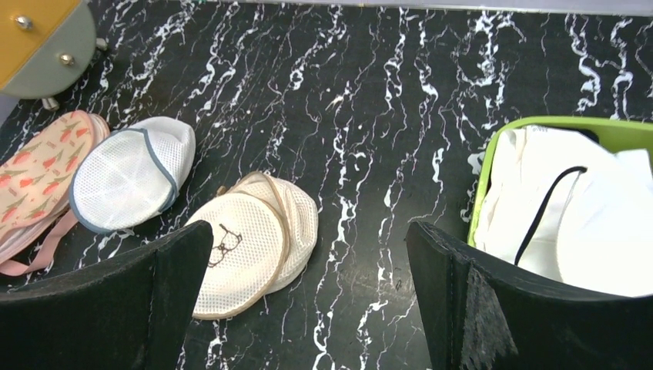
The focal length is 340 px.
How far in front of the tool tip does the white bra near 608,232 sit along the tool axis, ignoring sideways offset in meters? A rough figure will do.

0.06 m

What is the depth gap between the gripper fingertips and the bin near 624,133, along the approach direction only in meters? A rough figure will do.

0.19 m

Would a move to the left bring the gripper in line with the white bra near 608,232? True or false?

False

To grab the bin near 624,133, do I steer left or right?

Right

